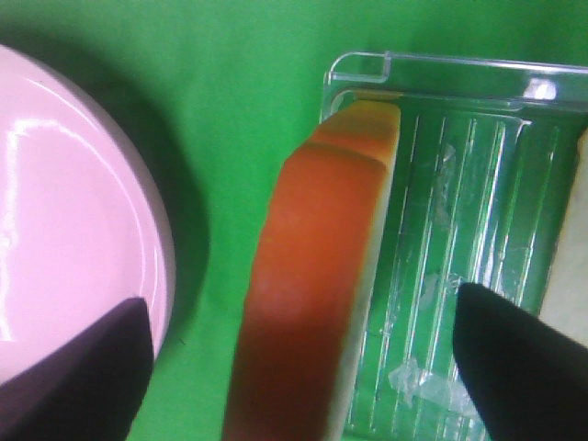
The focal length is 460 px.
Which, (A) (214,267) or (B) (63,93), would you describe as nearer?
(B) (63,93)

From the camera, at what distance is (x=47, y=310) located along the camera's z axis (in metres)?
0.25

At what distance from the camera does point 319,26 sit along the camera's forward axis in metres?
0.20

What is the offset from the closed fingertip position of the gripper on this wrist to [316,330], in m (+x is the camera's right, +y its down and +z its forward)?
(0.004, -0.009, -0.039)

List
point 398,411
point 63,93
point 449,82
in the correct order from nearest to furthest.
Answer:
point 449,82 → point 63,93 → point 398,411

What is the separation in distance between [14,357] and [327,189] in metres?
0.26

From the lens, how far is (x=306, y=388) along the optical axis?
0.275ft

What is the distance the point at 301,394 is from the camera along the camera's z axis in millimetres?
84

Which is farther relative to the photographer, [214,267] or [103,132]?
[214,267]

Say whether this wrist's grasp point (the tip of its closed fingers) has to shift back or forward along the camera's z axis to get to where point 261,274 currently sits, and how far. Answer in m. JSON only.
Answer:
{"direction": "back", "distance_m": 0.037}

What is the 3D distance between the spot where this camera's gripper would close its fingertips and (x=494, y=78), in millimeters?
109

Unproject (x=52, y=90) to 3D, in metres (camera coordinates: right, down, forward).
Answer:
(-0.103, -0.049, 0.199)

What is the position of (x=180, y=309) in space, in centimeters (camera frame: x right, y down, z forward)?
(-6.1, 5.6, 24.6)

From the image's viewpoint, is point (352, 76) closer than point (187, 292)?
Yes

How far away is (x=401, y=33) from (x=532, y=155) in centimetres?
7.8

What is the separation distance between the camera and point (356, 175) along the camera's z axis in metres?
0.09

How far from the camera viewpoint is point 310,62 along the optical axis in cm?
20.7

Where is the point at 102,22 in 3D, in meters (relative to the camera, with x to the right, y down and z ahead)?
(-0.090, -0.085, 0.217)

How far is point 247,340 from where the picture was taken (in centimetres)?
8.5

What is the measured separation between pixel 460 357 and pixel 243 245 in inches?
5.29

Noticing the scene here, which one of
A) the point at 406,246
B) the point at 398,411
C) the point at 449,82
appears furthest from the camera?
the point at 398,411

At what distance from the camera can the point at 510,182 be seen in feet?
0.68

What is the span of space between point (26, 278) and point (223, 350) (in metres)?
0.11

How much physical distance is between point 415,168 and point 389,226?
0.03 meters

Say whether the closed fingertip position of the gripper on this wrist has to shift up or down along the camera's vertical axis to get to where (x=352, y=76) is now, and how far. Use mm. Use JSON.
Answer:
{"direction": "up", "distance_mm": 77}

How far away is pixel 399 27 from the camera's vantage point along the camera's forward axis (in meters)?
0.20

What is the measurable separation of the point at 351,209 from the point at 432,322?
163mm
